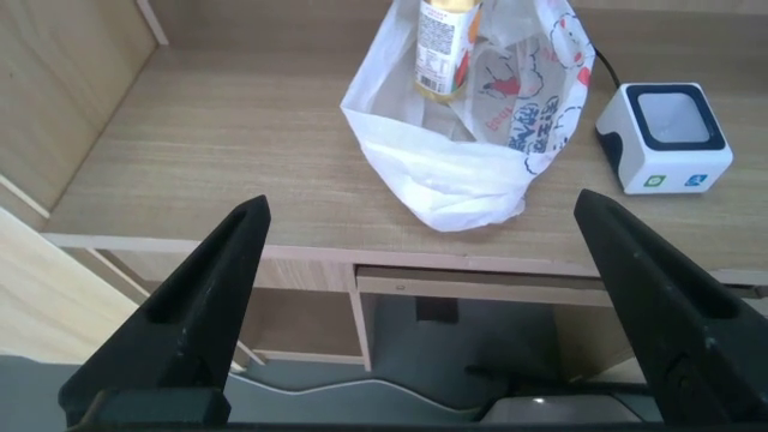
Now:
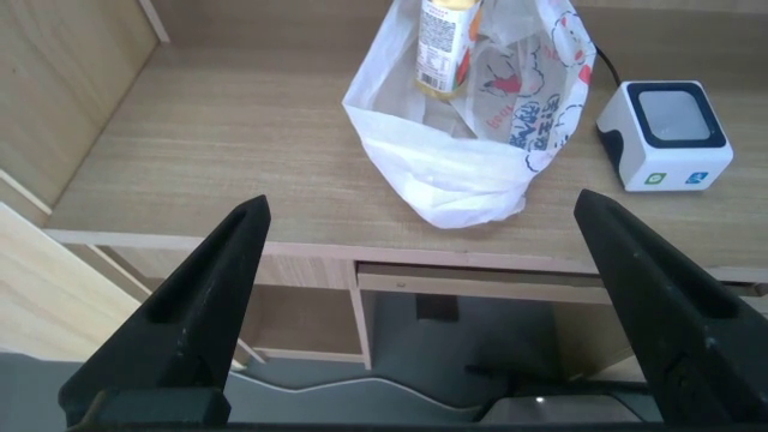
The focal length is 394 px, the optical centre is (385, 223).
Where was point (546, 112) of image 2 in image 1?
[545, 114]
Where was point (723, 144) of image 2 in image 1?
[722, 146]
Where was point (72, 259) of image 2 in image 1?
[71, 263]
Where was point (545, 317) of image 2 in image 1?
[545, 318]
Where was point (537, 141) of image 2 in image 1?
[536, 143]
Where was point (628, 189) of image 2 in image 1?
[627, 191]
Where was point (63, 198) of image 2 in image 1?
[61, 202]
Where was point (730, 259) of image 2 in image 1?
[730, 262]
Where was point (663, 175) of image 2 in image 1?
[662, 178]
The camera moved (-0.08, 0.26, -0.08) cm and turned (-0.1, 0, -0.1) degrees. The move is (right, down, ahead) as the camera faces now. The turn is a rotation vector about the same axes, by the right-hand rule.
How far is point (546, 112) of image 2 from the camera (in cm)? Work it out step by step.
Match in image 1: (545, 114)
Lens distortion: small
Without the rotation = (545, 114) rotated by (0.1, 0, 0.1) degrees = (545, 114)
Disparity in y = 114 − 112 = 2 px, too small to triangulate
Depth by eye ≈ 46.2 cm
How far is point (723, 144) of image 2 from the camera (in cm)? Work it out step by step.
Match in image 1: (722, 146)
Lens distortion: small
Without the rotation = (722, 146) rotated by (0.1, 0, 0.1) degrees = (722, 146)
Disparity in y = 146 − 144 = 2 px, too small to triangulate
Depth by eye ≈ 40.4 cm
